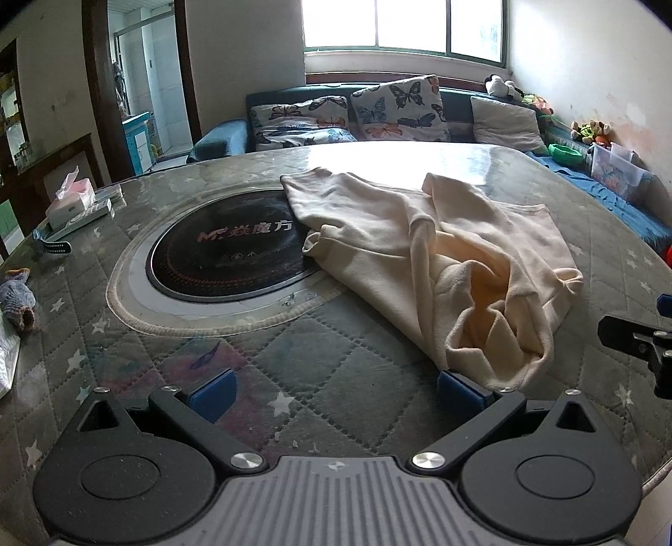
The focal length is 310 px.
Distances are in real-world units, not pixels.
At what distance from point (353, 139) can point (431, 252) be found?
171.0 cm

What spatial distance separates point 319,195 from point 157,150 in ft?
13.66

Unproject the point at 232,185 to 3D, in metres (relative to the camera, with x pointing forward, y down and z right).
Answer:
(0.451, -0.173, -0.164)

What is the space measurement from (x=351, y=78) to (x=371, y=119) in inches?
24.30

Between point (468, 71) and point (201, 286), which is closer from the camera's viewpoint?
point (201, 286)

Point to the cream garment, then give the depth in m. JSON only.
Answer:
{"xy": [441, 260], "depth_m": 0.215}

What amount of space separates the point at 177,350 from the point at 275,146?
5.341ft

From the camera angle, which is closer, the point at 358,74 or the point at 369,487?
the point at 369,487

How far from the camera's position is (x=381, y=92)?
5.492 feet

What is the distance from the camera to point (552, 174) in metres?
0.50

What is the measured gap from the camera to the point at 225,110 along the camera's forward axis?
177.6cm

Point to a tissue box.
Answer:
[71,196]

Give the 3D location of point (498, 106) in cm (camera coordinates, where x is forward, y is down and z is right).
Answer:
(173.1, -137.6, 117.9)

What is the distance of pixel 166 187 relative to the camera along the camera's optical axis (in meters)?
0.48

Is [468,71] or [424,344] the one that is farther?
[468,71]

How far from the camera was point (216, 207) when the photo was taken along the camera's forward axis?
0.39 m

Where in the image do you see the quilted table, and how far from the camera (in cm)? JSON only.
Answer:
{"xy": [293, 369], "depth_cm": 19.6}

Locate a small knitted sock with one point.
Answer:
[17,300]

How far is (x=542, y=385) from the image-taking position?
171mm

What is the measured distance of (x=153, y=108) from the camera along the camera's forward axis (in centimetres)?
305.5

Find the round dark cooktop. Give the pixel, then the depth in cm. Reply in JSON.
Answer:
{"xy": [228, 247], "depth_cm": 31.5}

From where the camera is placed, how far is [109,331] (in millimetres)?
220
